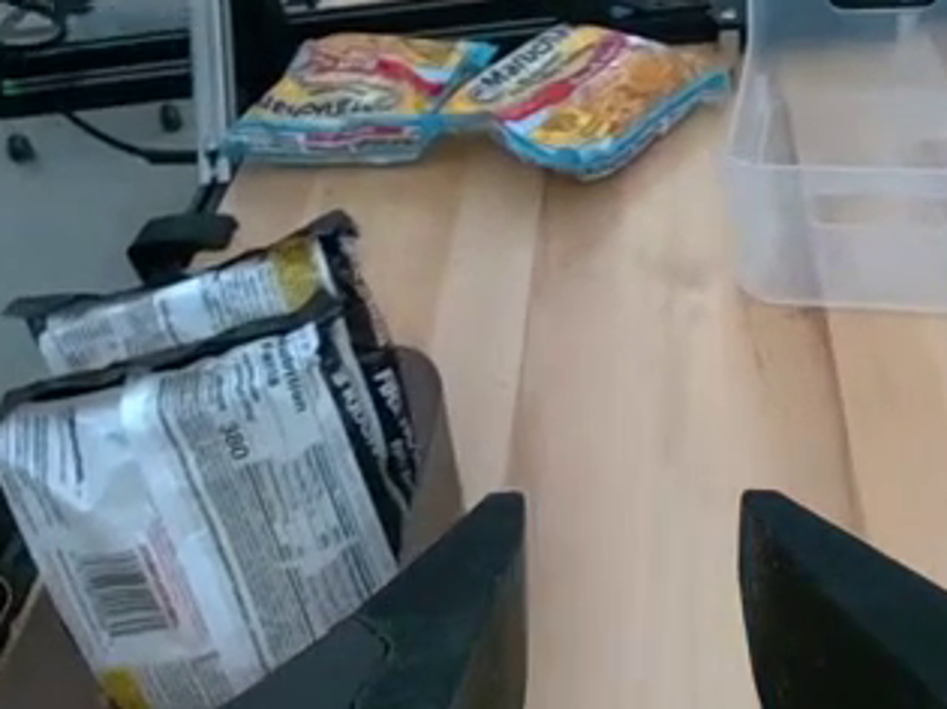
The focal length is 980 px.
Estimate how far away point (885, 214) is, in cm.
39.8
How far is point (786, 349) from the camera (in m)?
0.427
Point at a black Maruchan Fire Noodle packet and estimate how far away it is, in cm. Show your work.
Location: (208, 509)
Opposite edges: (42, 575), (377, 468)
Size in the image = √((377 − 42)² + (575 − 468)²) = 352 px
Real size ≈ 10.9 cm
Distance = focal length × real size / size in the image = 980 × 10.9 / 352 = 30.3 cm
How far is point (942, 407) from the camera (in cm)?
39.3
